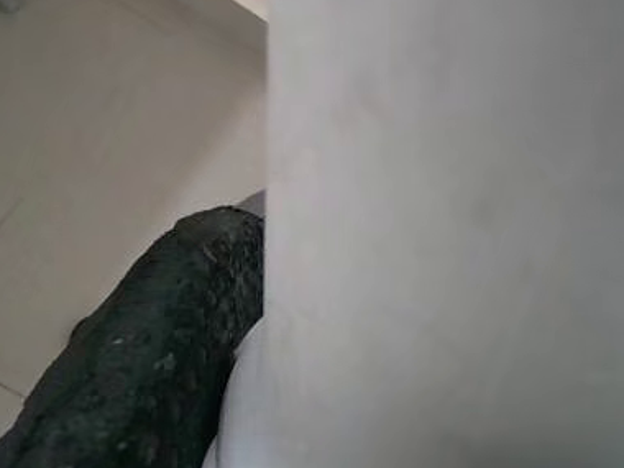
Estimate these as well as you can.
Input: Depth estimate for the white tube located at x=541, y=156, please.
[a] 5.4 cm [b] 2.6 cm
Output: [a] 5.4 cm
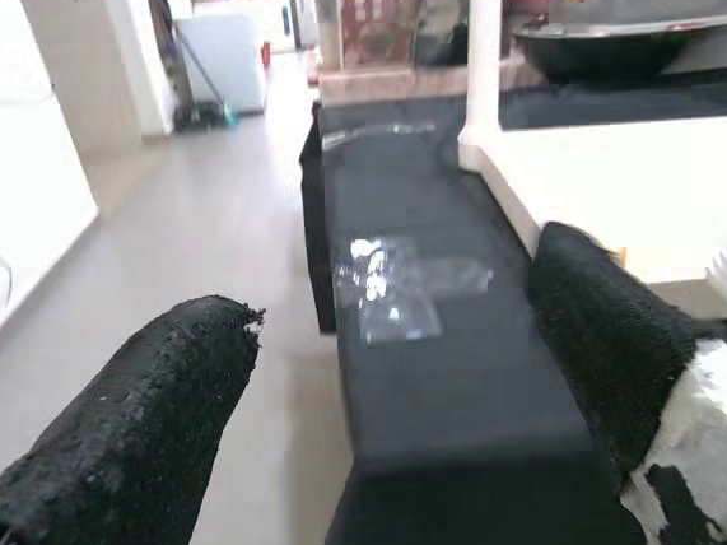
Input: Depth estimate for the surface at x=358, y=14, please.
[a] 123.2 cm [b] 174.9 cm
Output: [a] 123.2 cm
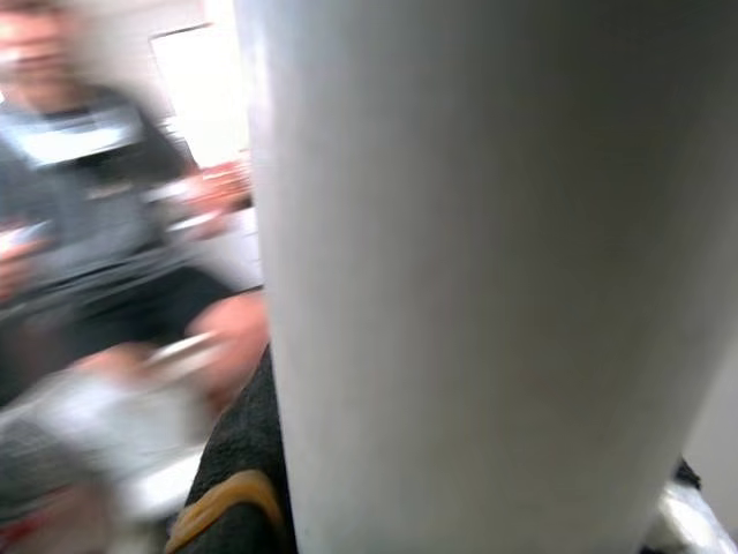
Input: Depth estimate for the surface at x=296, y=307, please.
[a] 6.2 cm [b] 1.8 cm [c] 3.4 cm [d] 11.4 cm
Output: [a] 6.2 cm
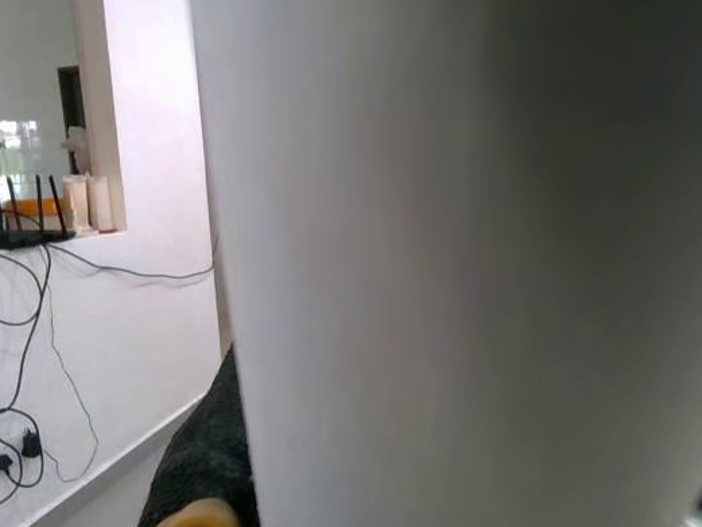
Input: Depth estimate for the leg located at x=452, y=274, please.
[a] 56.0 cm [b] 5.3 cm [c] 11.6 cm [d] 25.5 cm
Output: [b] 5.3 cm
